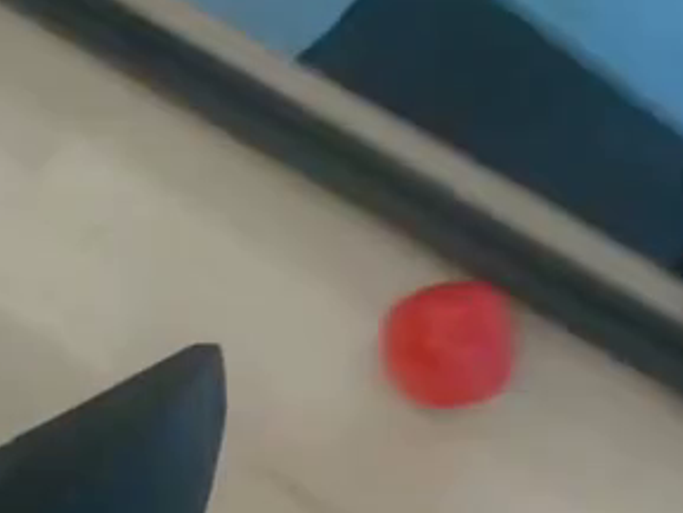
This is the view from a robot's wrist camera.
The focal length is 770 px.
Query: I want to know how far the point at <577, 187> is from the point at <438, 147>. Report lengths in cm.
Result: I get 5.2 cm.
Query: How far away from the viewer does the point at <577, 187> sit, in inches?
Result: Somewhere near 10.6 in.
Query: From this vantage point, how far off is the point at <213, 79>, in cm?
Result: It's about 28.5 cm away.
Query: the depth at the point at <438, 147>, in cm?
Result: The depth is 27.2 cm.
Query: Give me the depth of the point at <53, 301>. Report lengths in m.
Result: 0.283 m or so.
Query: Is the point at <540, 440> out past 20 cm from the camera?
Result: yes
